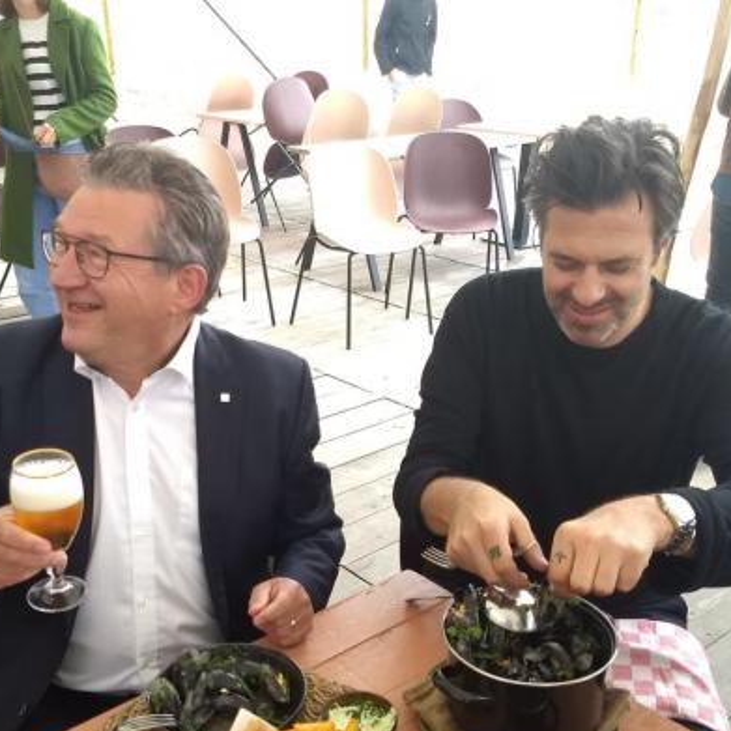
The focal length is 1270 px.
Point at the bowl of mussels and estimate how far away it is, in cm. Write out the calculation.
Location: (526, 668)
Edges: (436, 666), (602, 677)
Span in the image = √((602 − 436)² + (677 − 666)²) = 166 px
Real span ≈ 18.4 cm
Depth = focal length × real span ÷ span in the image = 1270 × 18.4 ÷ 166 = 140.8 cm
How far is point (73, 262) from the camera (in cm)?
175.6
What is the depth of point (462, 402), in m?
1.940
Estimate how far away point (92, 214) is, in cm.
175.2
